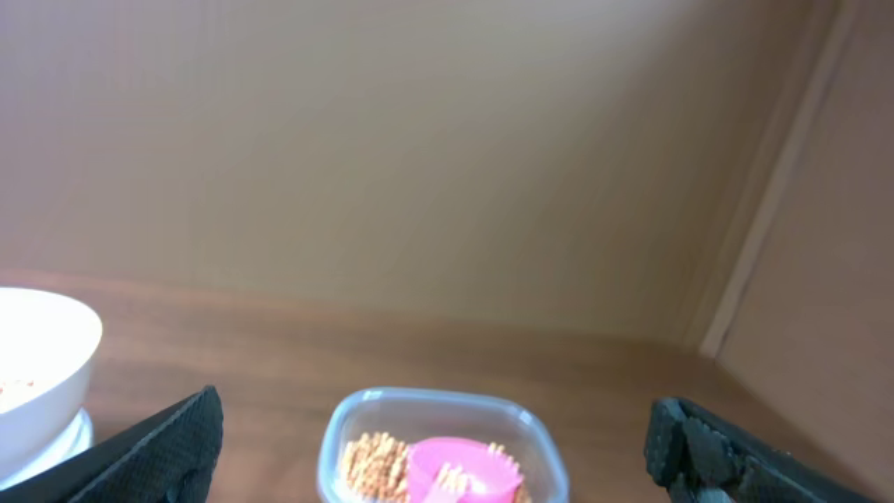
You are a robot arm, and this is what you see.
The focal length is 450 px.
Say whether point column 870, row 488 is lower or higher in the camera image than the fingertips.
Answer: In the camera image, point column 870, row 488 appears lower than the fingertips.
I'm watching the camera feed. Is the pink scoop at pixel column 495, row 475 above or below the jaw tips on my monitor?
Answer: In the frame, the pink scoop at pixel column 495, row 475 is below the jaw tips.
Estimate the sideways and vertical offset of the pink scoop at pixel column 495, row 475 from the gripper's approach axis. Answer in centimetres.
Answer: Shift 3.7 cm right and 20.7 cm down.
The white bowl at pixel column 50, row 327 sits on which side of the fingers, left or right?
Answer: left
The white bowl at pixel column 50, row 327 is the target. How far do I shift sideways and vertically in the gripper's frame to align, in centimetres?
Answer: It's 29.3 cm left and 12.0 cm down.
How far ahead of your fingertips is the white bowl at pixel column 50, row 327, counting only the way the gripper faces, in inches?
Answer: I'd say 8.1 in.
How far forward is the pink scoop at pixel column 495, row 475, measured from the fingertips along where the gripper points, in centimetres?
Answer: Around 15.4 cm forward.
